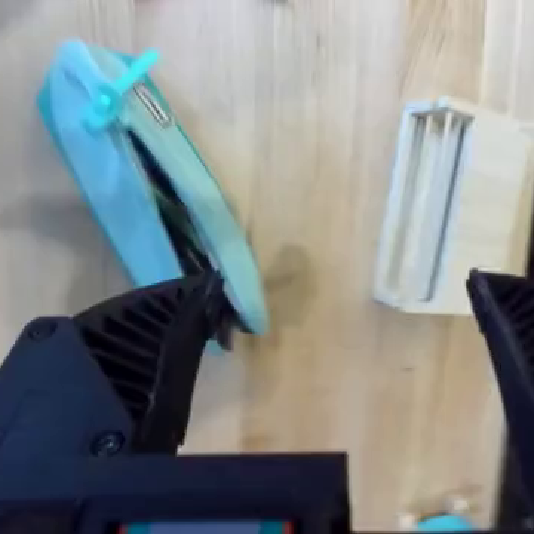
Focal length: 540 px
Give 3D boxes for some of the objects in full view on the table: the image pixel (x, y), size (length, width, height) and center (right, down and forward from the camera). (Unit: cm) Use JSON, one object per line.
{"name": "light blue pencil case", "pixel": [155, 199], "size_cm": [22.6, 8.2, 10.1], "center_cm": [-7.3, -4.3, 39.4]}

